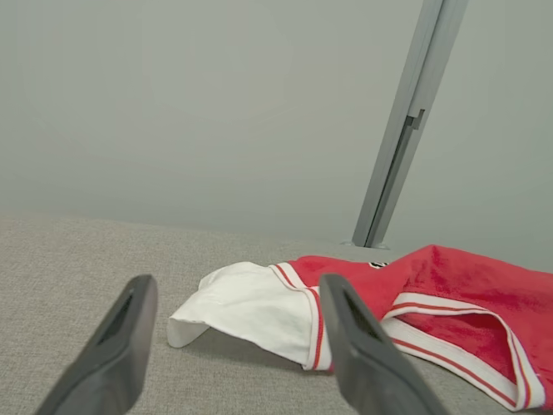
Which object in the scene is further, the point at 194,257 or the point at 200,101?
the point at 200,101

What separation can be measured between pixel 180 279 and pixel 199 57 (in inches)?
17.10

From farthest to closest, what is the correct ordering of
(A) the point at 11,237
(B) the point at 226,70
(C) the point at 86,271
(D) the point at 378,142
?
(D) the point at 378,142, (B) the point at 226,70, (A) the point at 11,237, (C) the point at 86,271

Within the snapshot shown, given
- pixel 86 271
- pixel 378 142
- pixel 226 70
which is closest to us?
pixel 86 271

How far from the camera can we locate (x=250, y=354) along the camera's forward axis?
0.272 metres

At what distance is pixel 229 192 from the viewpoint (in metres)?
0.752

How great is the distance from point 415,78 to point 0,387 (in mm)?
705

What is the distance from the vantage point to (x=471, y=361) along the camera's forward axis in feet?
0.967

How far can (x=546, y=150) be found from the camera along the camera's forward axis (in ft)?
2.564

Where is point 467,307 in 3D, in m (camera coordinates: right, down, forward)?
(0.149, 0.078, 0.321)

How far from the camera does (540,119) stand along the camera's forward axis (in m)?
0.759

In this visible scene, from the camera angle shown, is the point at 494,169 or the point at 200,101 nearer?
the point at 200,101

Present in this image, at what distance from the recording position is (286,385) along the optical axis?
0.826 feet

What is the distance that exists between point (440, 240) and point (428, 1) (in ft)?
1.382

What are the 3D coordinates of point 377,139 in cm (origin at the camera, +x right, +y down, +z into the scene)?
(17.5, -11.6, 74.2)

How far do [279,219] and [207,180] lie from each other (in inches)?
6.06

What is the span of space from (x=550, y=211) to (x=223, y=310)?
808 millimetres

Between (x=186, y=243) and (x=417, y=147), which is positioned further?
(x=417, y=147)

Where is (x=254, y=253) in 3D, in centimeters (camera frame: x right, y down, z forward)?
(-2.4, 4.9, 42.8)

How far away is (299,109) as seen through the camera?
27.96 inches

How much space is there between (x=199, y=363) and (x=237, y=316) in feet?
0.135

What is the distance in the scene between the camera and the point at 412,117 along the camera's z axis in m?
0.743

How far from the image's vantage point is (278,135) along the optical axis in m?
0.723
